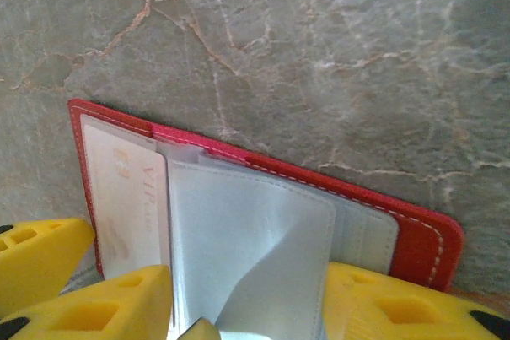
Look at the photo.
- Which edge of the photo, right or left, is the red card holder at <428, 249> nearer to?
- right
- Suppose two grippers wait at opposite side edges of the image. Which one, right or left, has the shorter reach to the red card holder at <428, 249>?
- right
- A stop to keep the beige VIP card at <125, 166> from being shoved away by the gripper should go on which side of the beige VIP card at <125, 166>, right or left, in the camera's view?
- left
